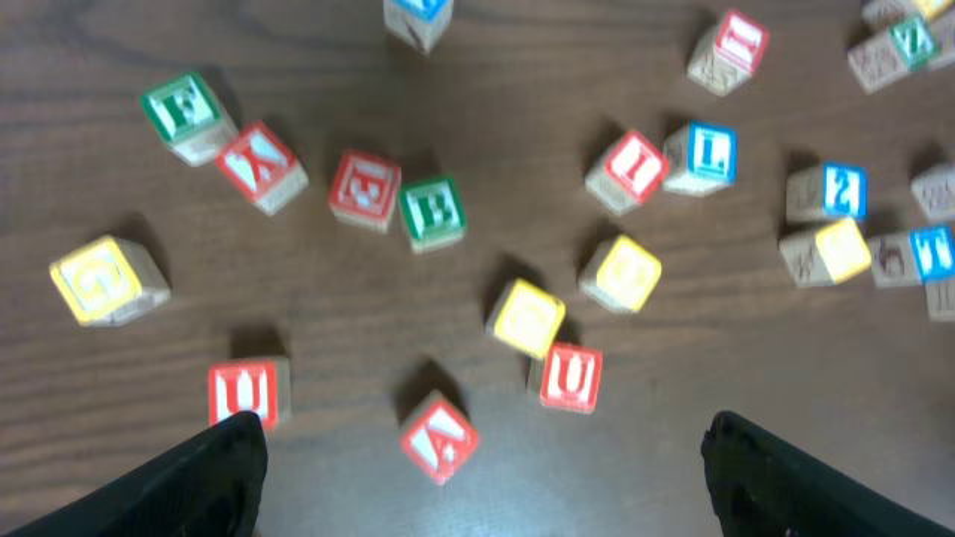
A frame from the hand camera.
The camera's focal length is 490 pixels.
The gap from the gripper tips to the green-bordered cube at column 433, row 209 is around 16.9 cm.
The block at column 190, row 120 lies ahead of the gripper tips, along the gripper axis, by 17.3 cm.
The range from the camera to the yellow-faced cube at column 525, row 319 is 25.1 cm.
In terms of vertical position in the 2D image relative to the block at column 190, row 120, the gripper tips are further down.
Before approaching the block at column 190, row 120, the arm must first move 14.3 cm left and 3.4 cm up.
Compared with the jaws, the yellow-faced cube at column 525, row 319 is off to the right.
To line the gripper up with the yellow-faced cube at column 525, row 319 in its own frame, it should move 2.4 cm right and 6.2 cm down.
